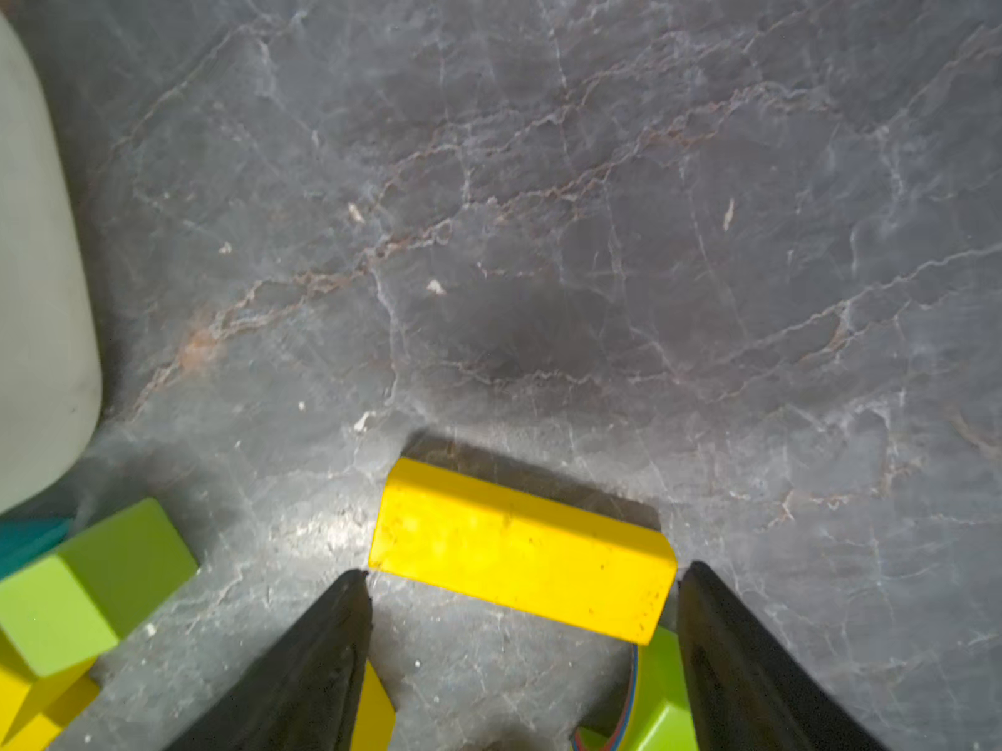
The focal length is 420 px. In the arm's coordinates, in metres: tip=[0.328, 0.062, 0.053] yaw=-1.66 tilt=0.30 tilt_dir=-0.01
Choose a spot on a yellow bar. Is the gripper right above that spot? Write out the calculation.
Yellow bar: pixel (476, 538)
Going straight down, the gripper lands at: (523, 531)
Gap right in the image ≈ -0.014 m
Gap up in the image ≈ -0.002 m
Image right, in the arm's axes = (cos(yaw), sin(yaw)) = (cos(-1.66), sin(-1.66)) = (-0.089, -0.996)
Image up, in the arm's axes = (-sin(yaw), cos(yaw)) = (0.996, -0.089)
Move = gap right * image right + gap up * image up = -0.014 * (-0.089, -0.996) + (-0.002) * (0.996, -0.089) = (-0.001, 0.014) m
Target = tip + move = (0.328, 0.062) + (-0.001, 0.014) = (0.327, 0.076) m
Distance to move = sqrt((-0.001)^2 + 0.014^2) = 0.014 m
Lined up (within 0.02 m)? 0.014 < 0.02, so yes
